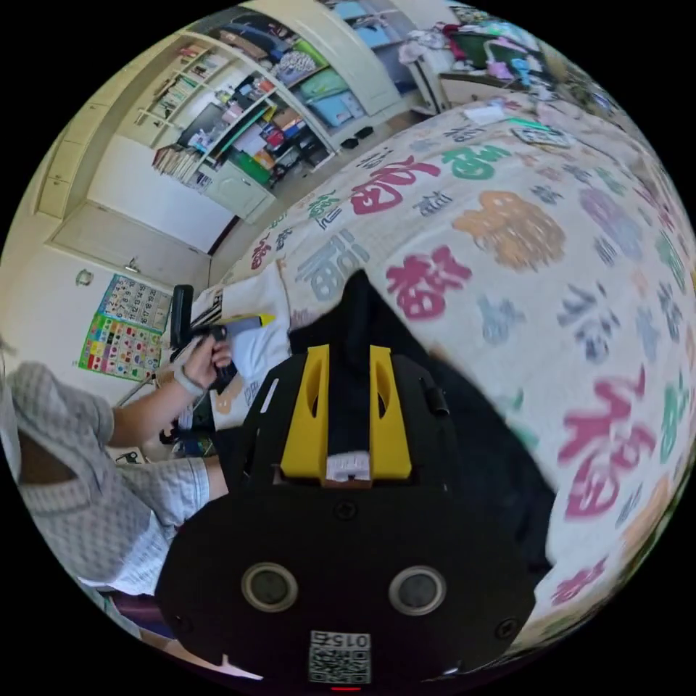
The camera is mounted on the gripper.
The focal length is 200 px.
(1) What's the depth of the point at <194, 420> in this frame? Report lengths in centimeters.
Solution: 111.7 cm
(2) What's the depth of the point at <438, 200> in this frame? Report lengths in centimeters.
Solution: 30.3 cm
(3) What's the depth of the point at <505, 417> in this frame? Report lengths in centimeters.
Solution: 20.6 cm
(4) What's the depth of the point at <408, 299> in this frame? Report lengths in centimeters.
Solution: 30.6 cm
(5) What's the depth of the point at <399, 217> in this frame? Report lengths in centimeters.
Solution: 34.0 cm
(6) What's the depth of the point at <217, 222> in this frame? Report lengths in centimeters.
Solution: 208.3 cm
